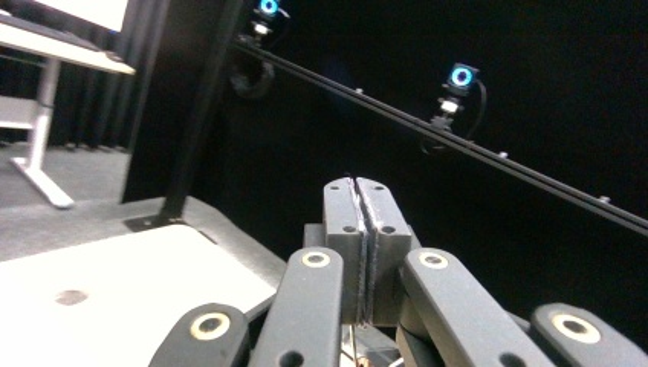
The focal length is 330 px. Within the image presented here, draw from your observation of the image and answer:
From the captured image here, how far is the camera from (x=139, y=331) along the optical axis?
0.403m

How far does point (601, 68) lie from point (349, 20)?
34.61 inches

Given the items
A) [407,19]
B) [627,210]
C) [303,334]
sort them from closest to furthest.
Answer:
[303,334], [627,210], [407,19]

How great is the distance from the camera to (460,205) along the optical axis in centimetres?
121.8

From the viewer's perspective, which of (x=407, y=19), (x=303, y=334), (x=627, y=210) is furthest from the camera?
(x=407, y=19)

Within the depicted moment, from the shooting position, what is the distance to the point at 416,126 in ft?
3.908

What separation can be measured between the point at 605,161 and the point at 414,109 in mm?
617

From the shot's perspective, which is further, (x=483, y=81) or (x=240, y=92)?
(x=240, y=92)

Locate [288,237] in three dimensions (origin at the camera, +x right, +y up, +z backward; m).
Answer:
(-0.164, -0.262, -1.581)

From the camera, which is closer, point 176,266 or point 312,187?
point 176,266

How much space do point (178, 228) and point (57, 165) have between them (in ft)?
5.805

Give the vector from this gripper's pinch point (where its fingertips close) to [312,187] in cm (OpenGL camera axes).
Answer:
(-5.5, -1.3, -137.7)

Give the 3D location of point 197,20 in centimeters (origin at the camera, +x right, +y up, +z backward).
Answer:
(-52.2, 68.0, -137.8)

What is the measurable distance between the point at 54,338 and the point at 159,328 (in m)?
0.106

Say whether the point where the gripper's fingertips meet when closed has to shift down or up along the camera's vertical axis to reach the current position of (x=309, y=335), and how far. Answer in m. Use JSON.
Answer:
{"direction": "down", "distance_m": 0.017}

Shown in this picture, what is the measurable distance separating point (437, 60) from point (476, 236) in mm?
659

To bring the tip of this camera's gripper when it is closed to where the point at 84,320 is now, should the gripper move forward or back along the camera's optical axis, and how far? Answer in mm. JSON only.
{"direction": "forward", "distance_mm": 275}

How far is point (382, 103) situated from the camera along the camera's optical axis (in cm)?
131.3

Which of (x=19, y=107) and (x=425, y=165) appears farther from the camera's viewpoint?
(x=19, y=107)

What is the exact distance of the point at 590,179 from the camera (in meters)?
1.034

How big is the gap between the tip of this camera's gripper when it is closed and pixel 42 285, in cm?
47.9

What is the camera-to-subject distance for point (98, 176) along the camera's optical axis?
6.457 ft

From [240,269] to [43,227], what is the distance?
4.323 feet

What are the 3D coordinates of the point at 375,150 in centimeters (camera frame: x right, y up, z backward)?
(21.3, 13.1, -134.2)

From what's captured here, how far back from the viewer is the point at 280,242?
1.603 meters

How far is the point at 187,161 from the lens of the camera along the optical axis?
158.7 centimetres

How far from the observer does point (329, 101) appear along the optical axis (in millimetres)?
1411
